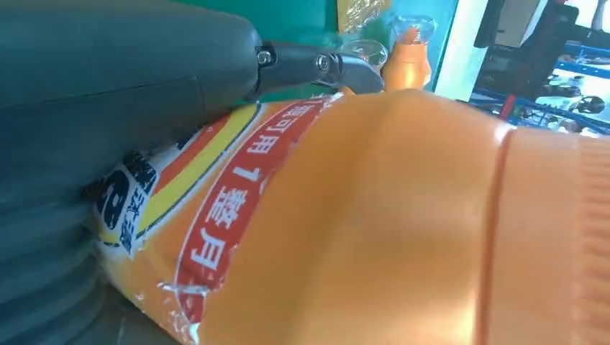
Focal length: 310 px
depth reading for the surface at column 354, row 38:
36.5 cm.
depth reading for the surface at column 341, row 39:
34.3 cm.
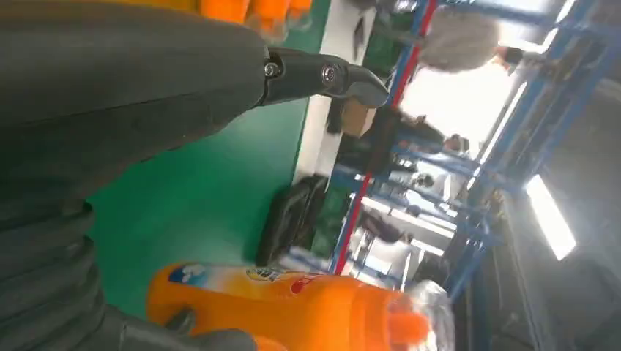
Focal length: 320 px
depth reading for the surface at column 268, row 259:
83.0 cm.
